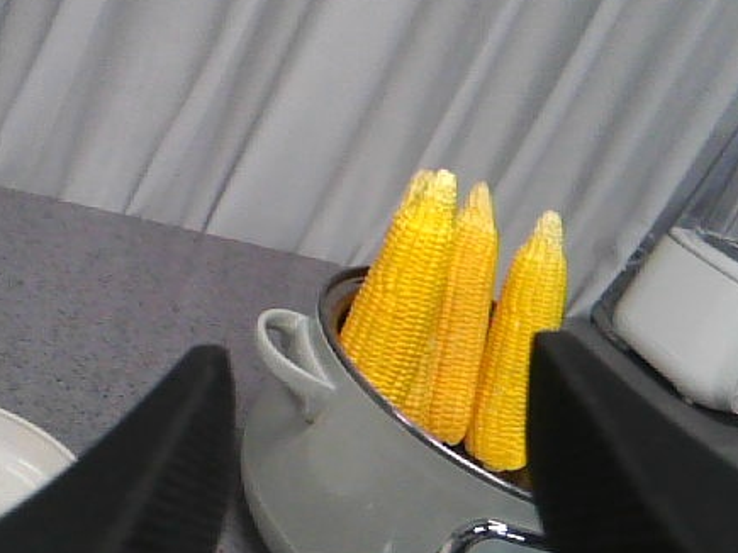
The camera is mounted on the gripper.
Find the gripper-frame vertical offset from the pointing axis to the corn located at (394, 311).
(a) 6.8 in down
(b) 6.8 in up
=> a
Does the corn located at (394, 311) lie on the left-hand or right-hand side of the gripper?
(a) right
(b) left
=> a
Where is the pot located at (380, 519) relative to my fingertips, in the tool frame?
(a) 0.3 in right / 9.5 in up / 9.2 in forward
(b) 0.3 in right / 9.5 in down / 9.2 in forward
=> b
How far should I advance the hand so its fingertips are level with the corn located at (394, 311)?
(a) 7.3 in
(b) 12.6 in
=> b
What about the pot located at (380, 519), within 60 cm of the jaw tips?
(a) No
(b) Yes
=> b
